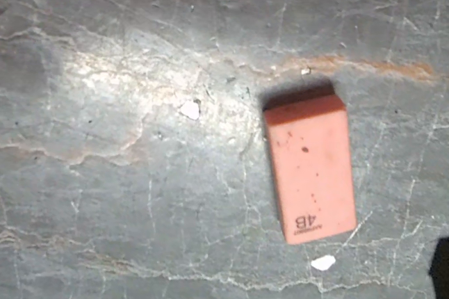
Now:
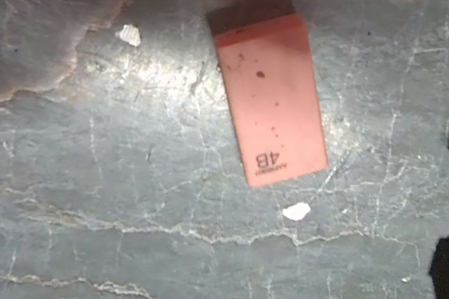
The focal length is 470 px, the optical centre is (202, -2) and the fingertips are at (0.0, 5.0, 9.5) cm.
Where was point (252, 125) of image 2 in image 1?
[294, 192]
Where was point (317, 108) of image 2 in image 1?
[351, 178]
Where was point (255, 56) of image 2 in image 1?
[301, 134]
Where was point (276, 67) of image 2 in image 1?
[319, 143]
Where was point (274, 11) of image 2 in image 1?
[315, 92]
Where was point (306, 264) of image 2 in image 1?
out of view
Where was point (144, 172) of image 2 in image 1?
[192, 227]
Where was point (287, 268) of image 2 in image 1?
out of view
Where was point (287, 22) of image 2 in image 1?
[328, 104]
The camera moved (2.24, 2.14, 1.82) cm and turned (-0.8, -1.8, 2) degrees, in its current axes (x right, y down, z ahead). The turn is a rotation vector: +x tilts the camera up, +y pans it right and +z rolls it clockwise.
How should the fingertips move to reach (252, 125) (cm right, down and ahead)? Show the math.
Same point in image 1: (294, 192)
Lens distortion: small
Corrected for the turn = (294, 192) rotated by (0.8, 1.8, -2) degrees = (315, 182)
Shift in x = 315 - 252 = 63 px
Pixels from centre = 315 - 202 = 113 px
Depth = (focal length · move right - pixels from centre · move ahead) / shift = (470 · 2.24 - 113 · 1.82) / 63 = (1052.8 - 205.66) / 63 = 847.14 / 63 = 13.4 cm
Right of the camera ≈ 1.4 cm
Down from the camera ≈ 3.4 cm
Offset = (right, down, depth) - fingertips = (1.4, 3.4, 13.4) - (0.0, 5.0, 9.5) = (1.4, -1.6, 3.9) cm
Between the fingers? no
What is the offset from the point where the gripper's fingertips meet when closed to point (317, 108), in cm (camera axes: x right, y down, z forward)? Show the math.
Same point in image 1: (351, 178)
Lens distortion: small, but non-square pixels can throw off triangulation
Depth by eye ≈ 13.3 cm
Right of the camera ≈ 3.3 cm
Down from the camera ≈ 2.9 cm
Offset = (right, down, depth) - fingertips = (3.3, 2.9, 13.3) - (0.0, 5.0, 9.5) = (3.3, -2.1, 3.8) cm
Between the fingers? no
